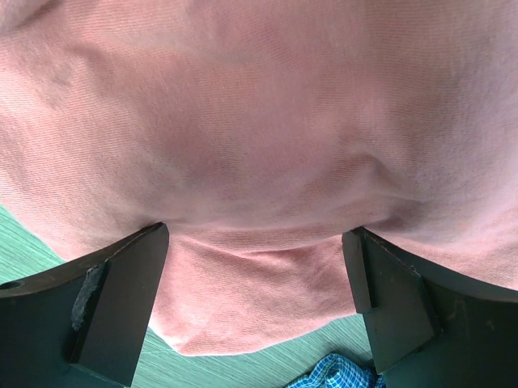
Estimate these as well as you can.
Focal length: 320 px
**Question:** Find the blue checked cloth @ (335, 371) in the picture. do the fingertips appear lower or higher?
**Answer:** higher

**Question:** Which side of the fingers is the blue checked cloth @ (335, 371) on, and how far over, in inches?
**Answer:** right: 2.4 inches

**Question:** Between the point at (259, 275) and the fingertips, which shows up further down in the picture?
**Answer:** the point at (259, 275)

